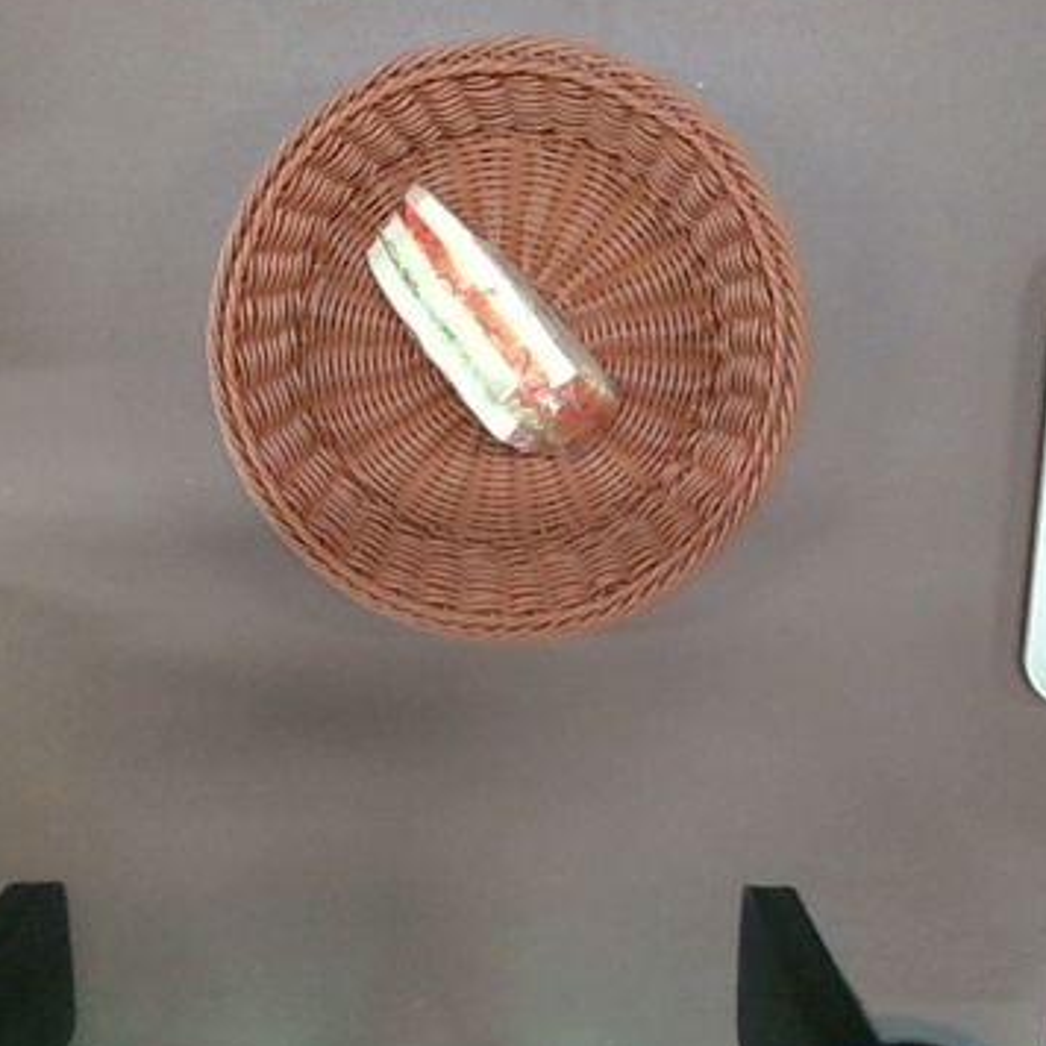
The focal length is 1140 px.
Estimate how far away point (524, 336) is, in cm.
50.0
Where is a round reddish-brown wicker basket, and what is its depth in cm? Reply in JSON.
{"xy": [586, 168], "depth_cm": 57.4}
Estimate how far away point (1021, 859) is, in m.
0.683
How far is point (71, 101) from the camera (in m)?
0.586
